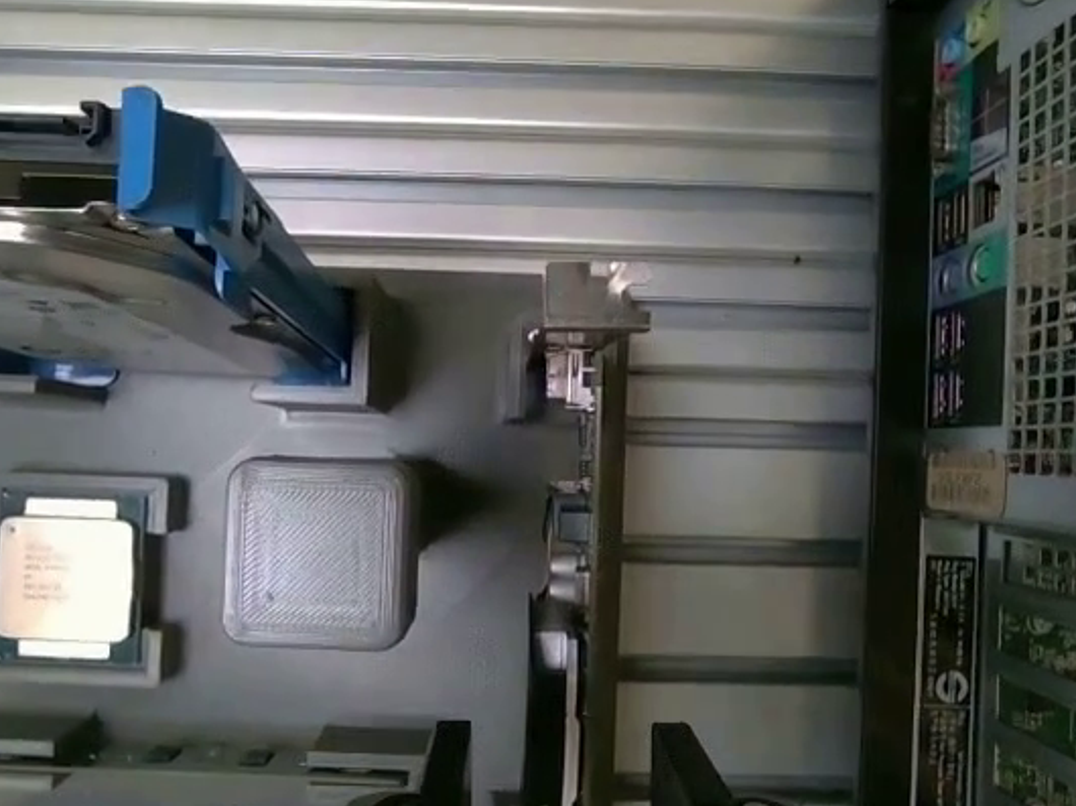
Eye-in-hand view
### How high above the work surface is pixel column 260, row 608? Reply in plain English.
It's 14.2cm up.

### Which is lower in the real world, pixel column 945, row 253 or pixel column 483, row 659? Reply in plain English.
It's pixel column 483, row 659.

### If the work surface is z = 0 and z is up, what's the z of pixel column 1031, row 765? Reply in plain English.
It's 3.1cm up.

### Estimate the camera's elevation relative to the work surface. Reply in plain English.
It's 26.4cm up.

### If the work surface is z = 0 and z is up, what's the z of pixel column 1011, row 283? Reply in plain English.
It's 5.8cm up.

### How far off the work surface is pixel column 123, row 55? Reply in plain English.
It's 0.0cm up.

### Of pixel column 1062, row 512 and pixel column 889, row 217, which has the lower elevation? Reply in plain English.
Pixel column 889, row 217 is lower.

